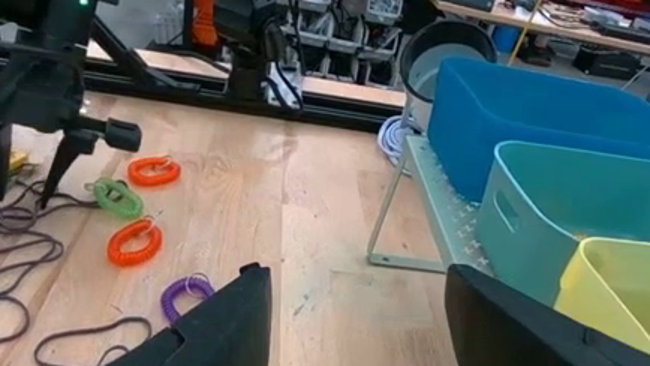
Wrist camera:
> To be horizontally centred in the wrist-camera photo, does the teal bin near (566, 194) need to move right or left?
left
> i'm wondering: would 0.44 m forward leave the fingertips short of the teal bin near (566, 194)? Reply YES or NO.
NO
